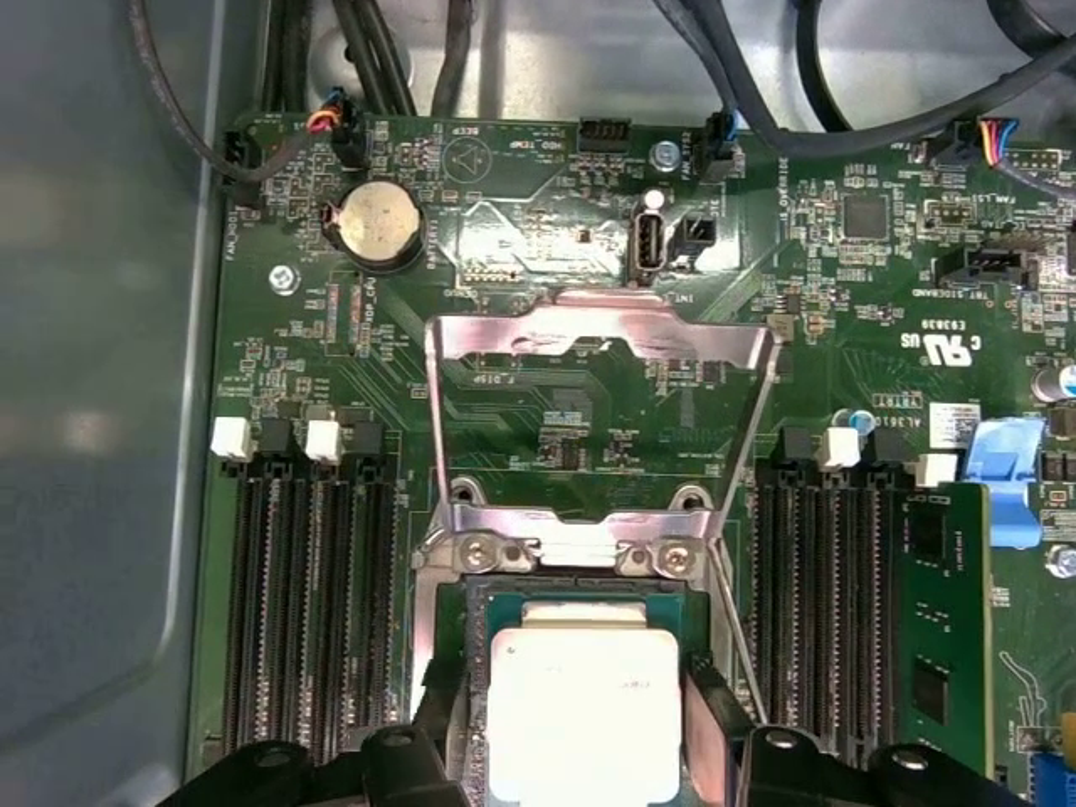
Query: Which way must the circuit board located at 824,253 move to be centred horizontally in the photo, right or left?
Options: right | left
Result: left
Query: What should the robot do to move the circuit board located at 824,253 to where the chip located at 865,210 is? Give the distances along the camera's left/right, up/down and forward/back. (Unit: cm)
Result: right 1.1 centimetres, up 1.1 centimetres, forward 0.1 centimetres
